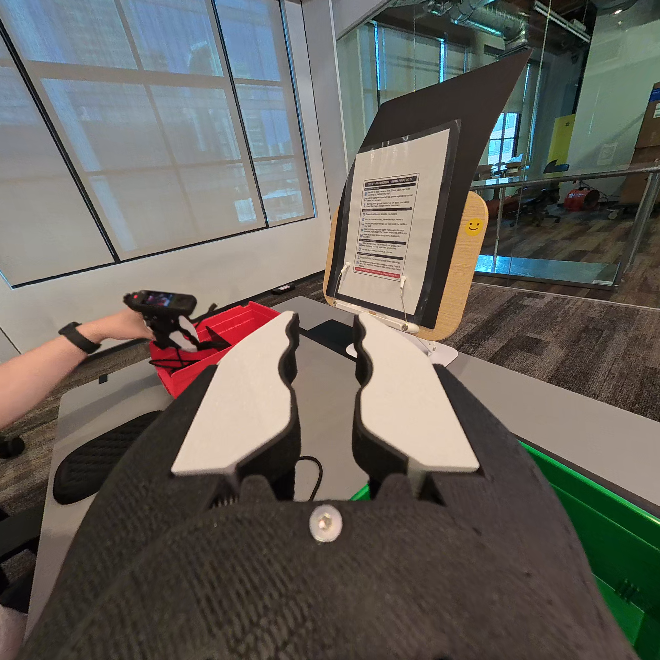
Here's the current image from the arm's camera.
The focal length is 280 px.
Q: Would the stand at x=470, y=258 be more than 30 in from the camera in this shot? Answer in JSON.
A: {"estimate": false}
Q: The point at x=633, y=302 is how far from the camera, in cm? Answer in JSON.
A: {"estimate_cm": 206}
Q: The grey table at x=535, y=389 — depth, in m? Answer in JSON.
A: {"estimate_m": 0.50}
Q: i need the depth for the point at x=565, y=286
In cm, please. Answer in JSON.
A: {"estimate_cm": 246}
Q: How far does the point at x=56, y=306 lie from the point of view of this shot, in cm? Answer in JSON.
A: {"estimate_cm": 229}
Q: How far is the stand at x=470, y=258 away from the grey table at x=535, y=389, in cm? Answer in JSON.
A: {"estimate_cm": 28}
